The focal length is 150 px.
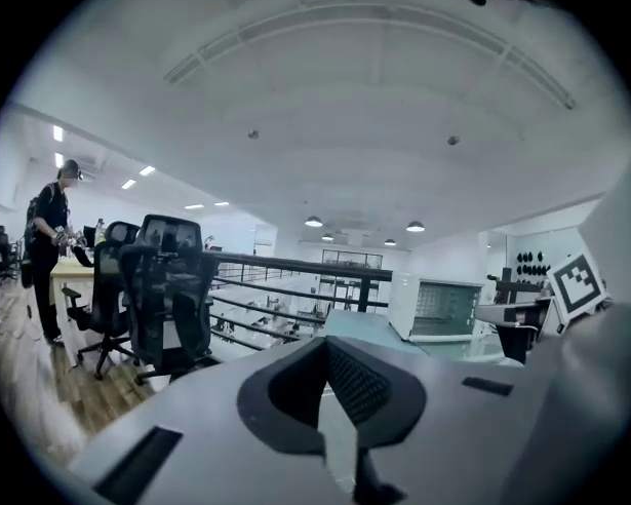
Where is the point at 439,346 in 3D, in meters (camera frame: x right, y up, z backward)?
(0.463, -0.348, -0.422)

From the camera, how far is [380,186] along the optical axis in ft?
12.617

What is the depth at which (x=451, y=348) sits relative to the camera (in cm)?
39.3

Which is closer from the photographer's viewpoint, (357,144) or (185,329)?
(185,329)

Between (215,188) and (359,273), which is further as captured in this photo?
(215,188)

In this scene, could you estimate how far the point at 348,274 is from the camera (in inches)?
38.80

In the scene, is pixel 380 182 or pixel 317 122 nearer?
pixel 317 122

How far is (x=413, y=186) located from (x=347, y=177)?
1790 mm

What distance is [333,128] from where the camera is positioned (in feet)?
8.141

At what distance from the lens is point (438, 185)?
318.5cm

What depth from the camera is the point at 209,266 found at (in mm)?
746

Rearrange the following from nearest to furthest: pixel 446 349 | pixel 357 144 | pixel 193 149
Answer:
1. pixel 446 349
2. pixel 193 149
3. pixel 357 144

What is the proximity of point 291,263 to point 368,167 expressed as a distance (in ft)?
11.140

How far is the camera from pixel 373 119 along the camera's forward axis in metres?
2.137

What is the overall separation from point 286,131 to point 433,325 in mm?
3536

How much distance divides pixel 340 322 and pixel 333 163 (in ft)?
12.005

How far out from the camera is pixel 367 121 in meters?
2.211

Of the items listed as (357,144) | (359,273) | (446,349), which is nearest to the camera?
(446,349)

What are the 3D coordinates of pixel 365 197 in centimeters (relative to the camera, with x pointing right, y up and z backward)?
(150.1, 166.8, -441.1)

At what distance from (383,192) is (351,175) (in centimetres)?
110.8

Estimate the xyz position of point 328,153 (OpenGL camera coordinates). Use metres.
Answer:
(0.279, 2.195, -3.110)

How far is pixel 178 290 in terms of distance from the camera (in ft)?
2.056

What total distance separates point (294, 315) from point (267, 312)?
0.222 meters
